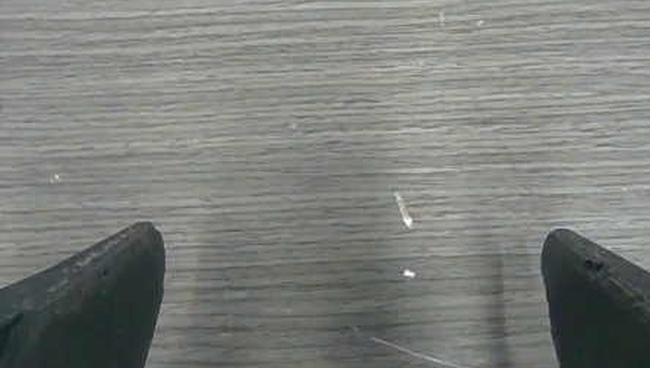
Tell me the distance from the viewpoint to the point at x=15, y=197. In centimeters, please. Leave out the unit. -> 18.8
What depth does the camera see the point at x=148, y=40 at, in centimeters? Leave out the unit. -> 19.8
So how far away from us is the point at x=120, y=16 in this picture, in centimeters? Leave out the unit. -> 20.1
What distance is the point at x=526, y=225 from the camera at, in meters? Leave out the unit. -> 0.171
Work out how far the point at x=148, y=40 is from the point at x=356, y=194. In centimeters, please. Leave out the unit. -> 8.1
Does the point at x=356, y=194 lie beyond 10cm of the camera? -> yes
